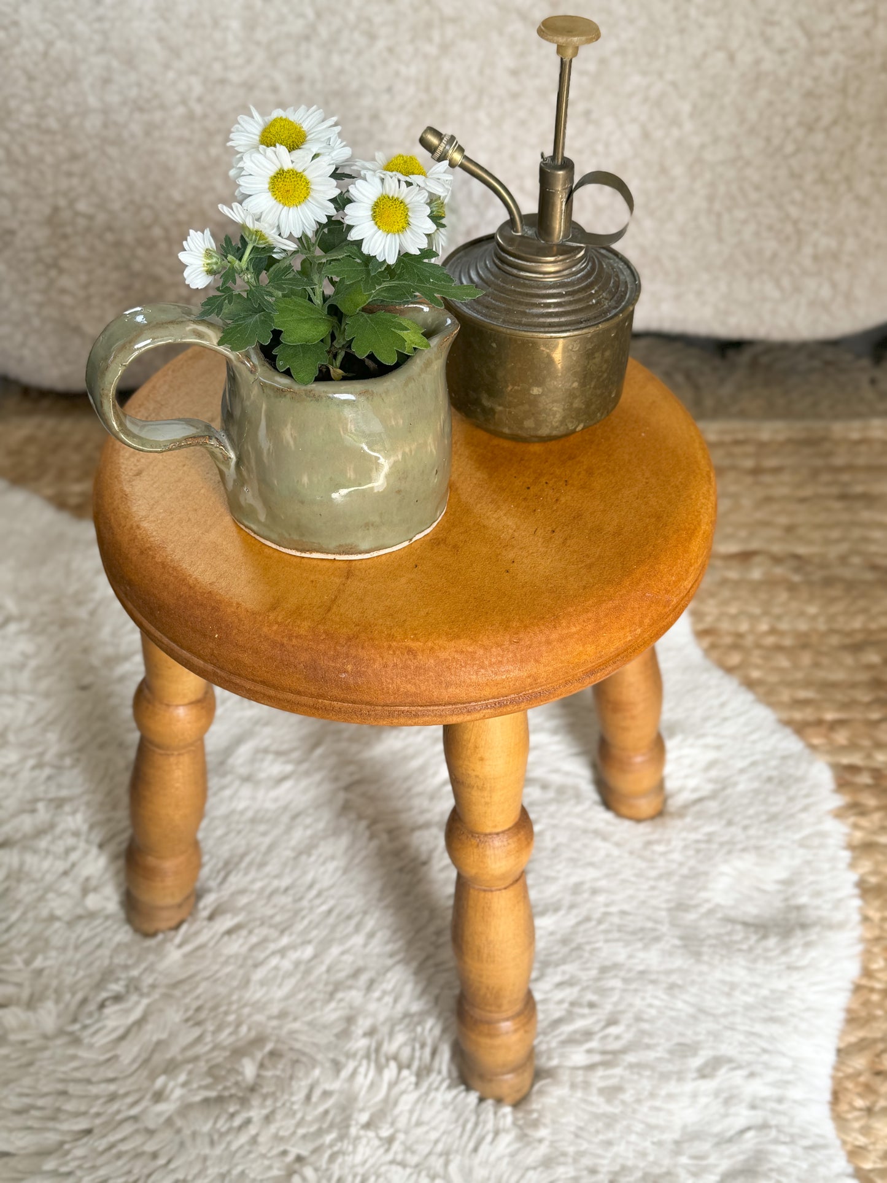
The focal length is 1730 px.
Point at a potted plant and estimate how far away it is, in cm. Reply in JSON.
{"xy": [313, 341], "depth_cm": 67.6}
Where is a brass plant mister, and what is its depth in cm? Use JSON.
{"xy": [539, 290], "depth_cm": 75.1}
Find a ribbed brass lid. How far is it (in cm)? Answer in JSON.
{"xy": [542, 283], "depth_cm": 75.2}
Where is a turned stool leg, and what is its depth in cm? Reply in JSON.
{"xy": [493, 903], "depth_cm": 78.7}
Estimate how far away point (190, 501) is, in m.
0.753
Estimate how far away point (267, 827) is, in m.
0.965
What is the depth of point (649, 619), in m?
0.718
